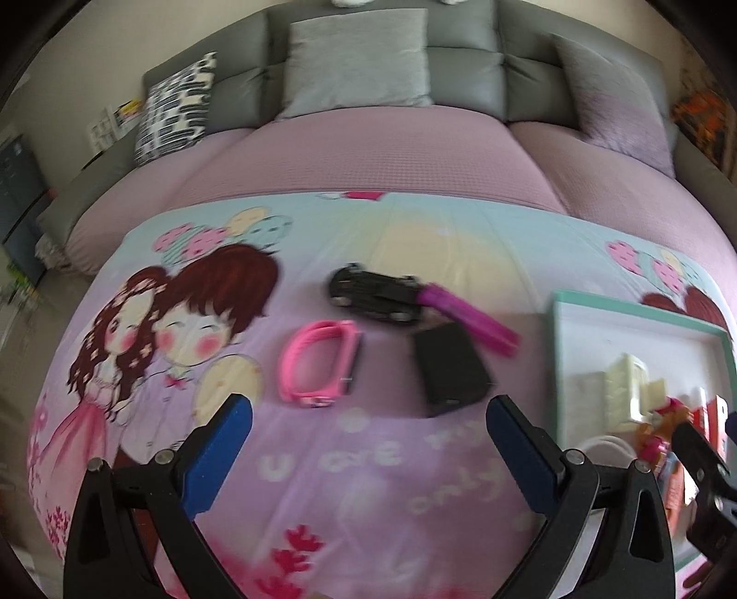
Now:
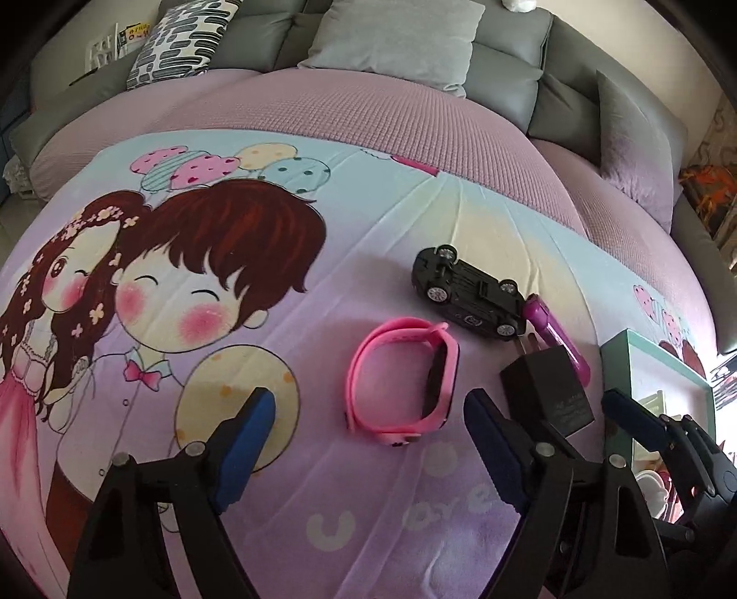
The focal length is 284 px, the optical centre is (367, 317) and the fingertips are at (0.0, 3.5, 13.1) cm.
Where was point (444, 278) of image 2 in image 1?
[345, 288]
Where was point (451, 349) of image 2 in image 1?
[347, 338]
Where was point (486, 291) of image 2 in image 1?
[381, 290]
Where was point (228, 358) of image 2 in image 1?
[223, 364]
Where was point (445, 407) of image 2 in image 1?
[338, 379]
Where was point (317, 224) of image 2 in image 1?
[274, 269]
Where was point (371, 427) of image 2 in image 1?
[294, 394]
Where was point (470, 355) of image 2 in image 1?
[382, 340]
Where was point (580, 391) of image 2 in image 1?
[470, 360]
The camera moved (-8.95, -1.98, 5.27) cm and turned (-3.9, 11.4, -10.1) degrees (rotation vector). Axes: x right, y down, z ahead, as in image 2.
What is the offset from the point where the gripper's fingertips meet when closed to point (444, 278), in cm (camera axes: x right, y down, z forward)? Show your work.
Same point in image 1: (345, 288)
Lens distortion: small
Without the rotation = (345, 288) rotated by (3.9, -11.4, 10.1) degrees = (294, 258)
Disparity in x = 294 - 444 = -150 px
Pixels from centre = 294 - 367 = -73 px
Depth = (focal length * move right - pixels from centre * move ahead) / disparity = (284 * (-8.95) - (-73) * 5.27) / (-150) = (-2541.8 - (-384.71)) / (-150) = -2157.09 / (-150) = 14.4 cm
Right of the camera ≈ 4.0 cm
Down from the camera ≈ -2.1 cm
Offset = (right, down, depth) - fingertips = (4.0, -2.1, 14.4) - (0.0, 3.5, 13.1) = (4.0, -5.6, 1.3) cm
Between the fingers? no
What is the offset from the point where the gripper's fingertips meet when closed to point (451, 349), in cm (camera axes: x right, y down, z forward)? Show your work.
Same point in image 1: (347, 338)
Lens distortion: small
Without the rotation = (347, 338) rotated by (3.9, -11.4, 10.1) degrees = (287, 310)
Disparity in x = 287 - 451 = -164 px
Pixels from centre = 287 - 367 = -80 px
Depth = (focal length * move right - pixels from centre * move ahead) / disparity = (284 * (-8.95) - (-80) * 5.27) / (-164) = (-2541.8 - (-421.6)) / (-164) = -2120.2 / (-164) = 12.9 cm
Right of the camera ≈ 4.0 cm
Down from the camera ≈ 1.5 cm
Offset = (right, down, depth) - fingertips = (4.0, 1.5, 12.9) - (0.0, 3.5, 13.1) = (4.0, -2.0, -0.2) cm
Between the fingers? no
